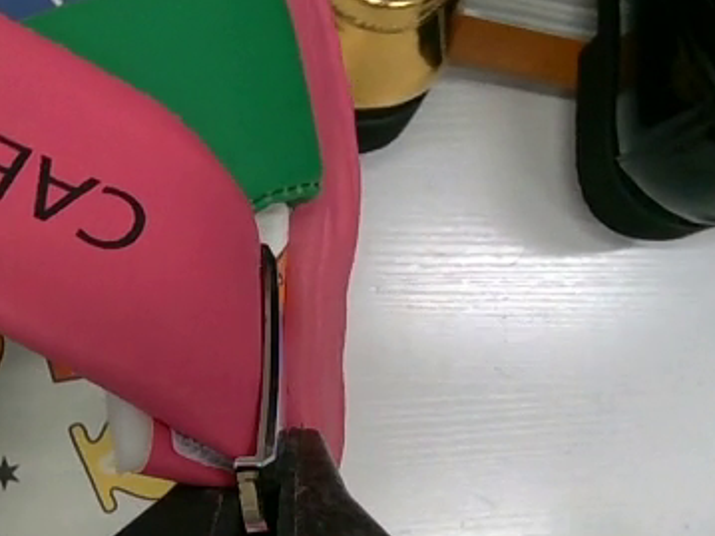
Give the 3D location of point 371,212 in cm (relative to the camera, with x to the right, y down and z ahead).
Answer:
(0.6, -2.5, 37.0)

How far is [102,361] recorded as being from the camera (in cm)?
10.3

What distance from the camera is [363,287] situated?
1.203ft

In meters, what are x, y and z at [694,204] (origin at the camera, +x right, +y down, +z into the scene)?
(0.128, -0.024, 0.311)

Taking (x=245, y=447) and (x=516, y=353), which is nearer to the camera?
(x=245, y=447)

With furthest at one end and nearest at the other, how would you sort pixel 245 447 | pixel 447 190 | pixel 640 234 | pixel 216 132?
pixel 447 190 > pixel 640 234 > pixel 216 132 > pixel 245 447

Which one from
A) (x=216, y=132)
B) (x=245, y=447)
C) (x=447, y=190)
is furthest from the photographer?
(x=447, y=190)

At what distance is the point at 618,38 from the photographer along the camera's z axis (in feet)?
1.091

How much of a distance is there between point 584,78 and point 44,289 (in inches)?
11.96

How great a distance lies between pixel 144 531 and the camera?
0.286 feet

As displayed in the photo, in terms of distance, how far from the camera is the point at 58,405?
0.525 ft

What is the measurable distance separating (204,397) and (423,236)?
10.60 inches

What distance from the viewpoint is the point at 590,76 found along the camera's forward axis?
0.354 m

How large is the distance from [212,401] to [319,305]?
4.5 centimetres

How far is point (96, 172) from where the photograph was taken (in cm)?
11.3

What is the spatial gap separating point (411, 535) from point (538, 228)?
0.519 feet

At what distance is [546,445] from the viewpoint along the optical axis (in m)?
0.376

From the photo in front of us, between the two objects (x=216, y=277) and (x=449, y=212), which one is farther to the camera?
(x=449, y=212)

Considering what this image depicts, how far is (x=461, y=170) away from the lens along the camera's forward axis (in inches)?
14.92

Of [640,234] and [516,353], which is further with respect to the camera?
[516,353]

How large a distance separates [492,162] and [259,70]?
247 mm

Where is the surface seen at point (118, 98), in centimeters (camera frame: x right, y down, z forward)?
(-3.6, -2.5, 11.8)

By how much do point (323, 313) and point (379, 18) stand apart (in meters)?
0.130
